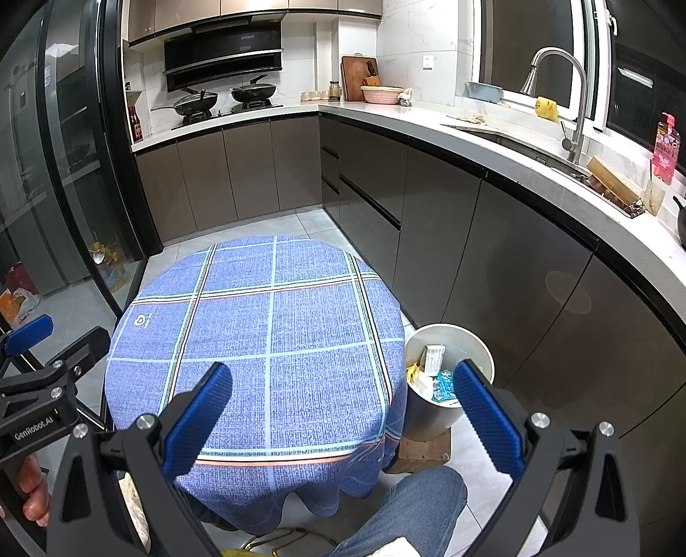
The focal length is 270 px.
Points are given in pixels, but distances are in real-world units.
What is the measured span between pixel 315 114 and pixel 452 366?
166.3 cm

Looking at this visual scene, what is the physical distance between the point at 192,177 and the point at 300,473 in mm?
1788

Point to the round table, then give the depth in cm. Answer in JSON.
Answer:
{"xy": [263, 345], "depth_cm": 40.6}

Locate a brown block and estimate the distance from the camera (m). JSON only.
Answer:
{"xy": [426, 450], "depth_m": 0.557}

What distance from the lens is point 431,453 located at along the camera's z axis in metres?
0.549

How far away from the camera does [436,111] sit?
1289mm

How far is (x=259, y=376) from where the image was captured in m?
0.364

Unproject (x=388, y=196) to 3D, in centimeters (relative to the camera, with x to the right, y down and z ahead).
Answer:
(18.4, -33.3, 106.5)

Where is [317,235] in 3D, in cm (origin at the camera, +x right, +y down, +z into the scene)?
(-16.3, -27.6, 173.7)

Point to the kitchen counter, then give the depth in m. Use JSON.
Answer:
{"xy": [448, 133], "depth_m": 0.640}

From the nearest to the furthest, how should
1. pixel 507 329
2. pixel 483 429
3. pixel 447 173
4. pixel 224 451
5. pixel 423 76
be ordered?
pixel 483 429 < pixel 224 451 < pixel 507 329 < pixel 447 173 < pixel 423 76

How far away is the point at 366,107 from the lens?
4.156 ft

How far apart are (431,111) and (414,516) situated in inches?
68.97

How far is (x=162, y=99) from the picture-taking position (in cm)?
144.5

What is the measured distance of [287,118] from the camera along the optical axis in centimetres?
151.5

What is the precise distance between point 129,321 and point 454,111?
1627 mm

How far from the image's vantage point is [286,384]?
0.357 m

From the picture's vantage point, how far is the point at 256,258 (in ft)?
1.923

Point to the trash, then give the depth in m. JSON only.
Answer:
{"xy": [432, 367], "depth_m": 0.567}

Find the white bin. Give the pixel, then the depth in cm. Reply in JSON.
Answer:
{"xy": [450, 345], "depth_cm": 56.7}

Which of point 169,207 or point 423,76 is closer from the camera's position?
point 423,76

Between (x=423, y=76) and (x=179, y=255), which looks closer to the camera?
(x=423, y=76)
